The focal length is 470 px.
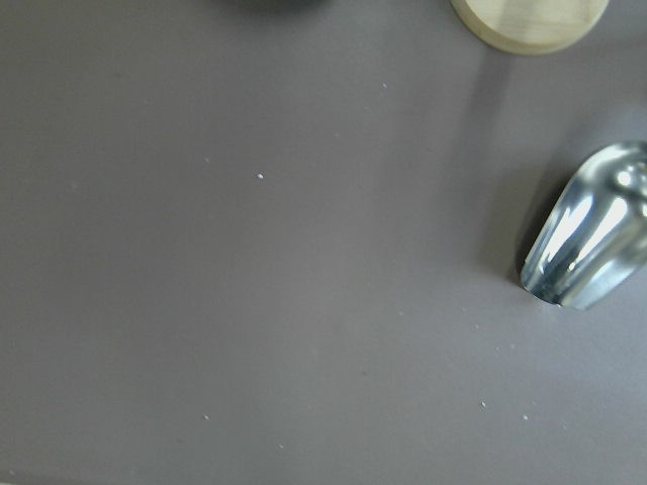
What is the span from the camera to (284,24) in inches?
14.76

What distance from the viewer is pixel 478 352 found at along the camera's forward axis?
39.4 cm

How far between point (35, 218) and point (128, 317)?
103 mm

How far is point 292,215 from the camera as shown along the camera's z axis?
1.237 ft

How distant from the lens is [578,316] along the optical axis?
40.3cm

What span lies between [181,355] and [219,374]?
0.111 ft

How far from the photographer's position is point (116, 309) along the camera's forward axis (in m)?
0.364

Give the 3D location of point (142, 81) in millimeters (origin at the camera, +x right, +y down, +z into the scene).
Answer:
(-142, -125, 364)

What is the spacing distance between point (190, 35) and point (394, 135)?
0.180 metres

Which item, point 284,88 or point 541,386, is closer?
point 284,88

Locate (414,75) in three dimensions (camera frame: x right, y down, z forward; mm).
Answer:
(75, -137, 386)

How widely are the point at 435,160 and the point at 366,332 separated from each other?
0.154 metres

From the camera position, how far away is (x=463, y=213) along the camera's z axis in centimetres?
39.1

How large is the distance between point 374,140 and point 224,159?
0.122 m

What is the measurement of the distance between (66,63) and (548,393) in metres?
0.475

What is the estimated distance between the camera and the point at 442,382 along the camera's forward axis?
39.1 cm

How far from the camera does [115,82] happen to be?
0.362 metres

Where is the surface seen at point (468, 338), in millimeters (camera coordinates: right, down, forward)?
(121, 82, 393)

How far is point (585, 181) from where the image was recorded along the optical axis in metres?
0.368

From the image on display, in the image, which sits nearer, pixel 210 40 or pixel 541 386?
pixel 210 40

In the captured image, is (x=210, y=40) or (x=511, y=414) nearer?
(x=210, y=40)
